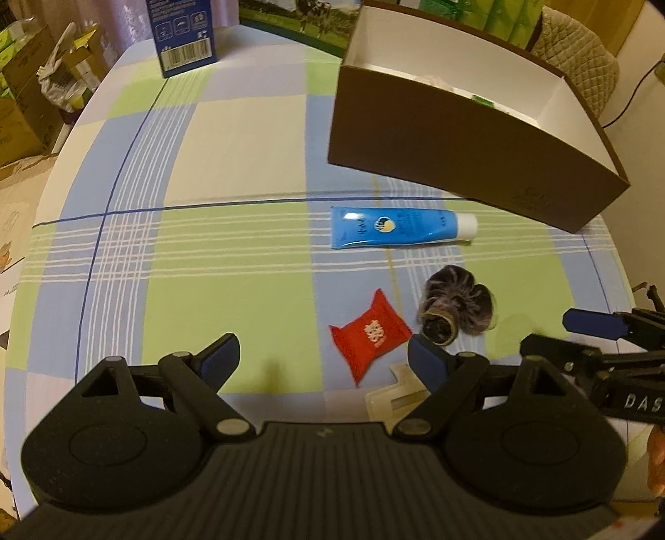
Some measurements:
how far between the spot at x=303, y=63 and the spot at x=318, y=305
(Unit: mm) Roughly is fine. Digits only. 376
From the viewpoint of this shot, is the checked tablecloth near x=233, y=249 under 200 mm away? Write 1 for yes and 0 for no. 0
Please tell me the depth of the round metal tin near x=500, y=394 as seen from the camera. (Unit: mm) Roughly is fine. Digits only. Not in this picture
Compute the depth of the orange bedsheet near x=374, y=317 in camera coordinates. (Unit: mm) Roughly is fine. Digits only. Not in view
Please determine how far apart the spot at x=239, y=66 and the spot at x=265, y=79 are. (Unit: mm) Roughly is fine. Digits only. 63
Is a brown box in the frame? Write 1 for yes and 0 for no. 1
